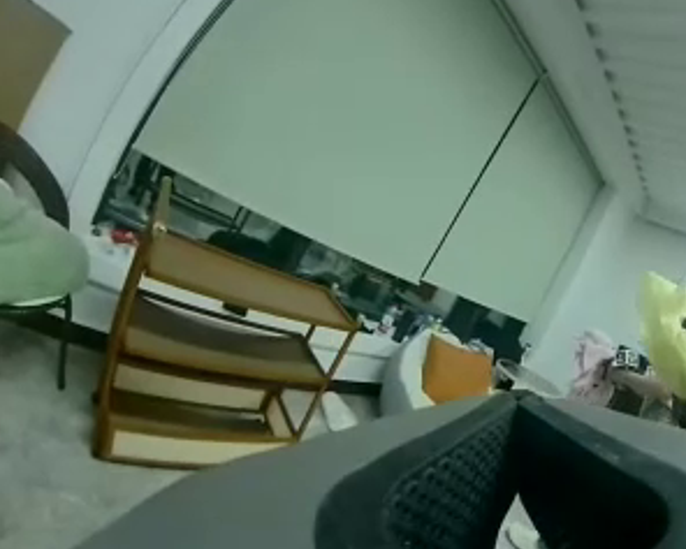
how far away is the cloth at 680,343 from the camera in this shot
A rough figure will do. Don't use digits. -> fourteen centimetres
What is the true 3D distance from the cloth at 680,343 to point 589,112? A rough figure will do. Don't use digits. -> two hundred seventy-nine centimetres
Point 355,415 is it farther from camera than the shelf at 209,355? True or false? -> true
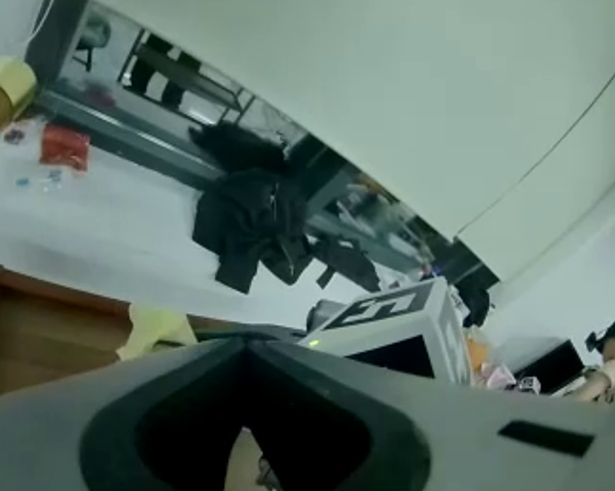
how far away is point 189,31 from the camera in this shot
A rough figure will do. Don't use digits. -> forty-two centimetres
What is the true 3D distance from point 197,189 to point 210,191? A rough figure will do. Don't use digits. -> eight centimetres
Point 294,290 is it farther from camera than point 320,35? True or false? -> true
